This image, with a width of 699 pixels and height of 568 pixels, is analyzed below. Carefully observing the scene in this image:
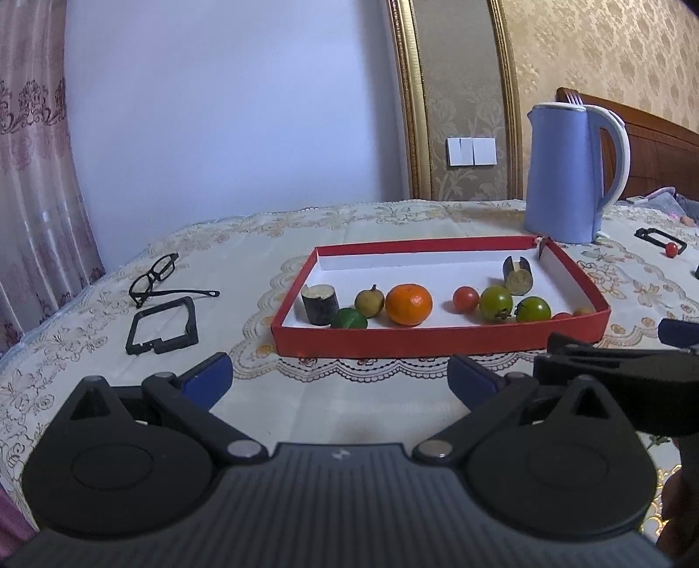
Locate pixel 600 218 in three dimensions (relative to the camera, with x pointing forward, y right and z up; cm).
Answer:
(40.6, 43.0, 9.7)

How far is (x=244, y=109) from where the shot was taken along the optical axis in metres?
0.91

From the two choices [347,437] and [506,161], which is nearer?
[347,437]

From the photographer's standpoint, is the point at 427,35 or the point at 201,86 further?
the point at 201,86

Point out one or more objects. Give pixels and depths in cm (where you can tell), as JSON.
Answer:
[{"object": "red tray", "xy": [437, 341], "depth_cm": 24.7}, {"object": "red cherry tomato", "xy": [671, 249]}, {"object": "blue kettle", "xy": [564, 175], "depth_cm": 40.3}, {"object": "small brown fruit", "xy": [369, 300], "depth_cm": 31.0}]

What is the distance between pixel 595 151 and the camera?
36.9cm

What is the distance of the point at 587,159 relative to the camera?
14.83 inches

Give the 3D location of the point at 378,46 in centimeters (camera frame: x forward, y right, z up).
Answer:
(84.2, 12.0, 73.0)

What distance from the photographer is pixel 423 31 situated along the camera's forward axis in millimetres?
758

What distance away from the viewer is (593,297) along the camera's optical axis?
0.821ft

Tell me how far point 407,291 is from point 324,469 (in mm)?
246

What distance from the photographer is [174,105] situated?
0.88 m

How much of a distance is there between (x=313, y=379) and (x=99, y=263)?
125.0 cm

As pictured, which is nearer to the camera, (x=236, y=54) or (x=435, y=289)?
(x=435, y=289)

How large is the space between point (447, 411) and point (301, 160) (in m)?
0.93

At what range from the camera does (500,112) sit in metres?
0.86

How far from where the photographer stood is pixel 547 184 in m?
0.43

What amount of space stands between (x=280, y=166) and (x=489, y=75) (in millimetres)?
745
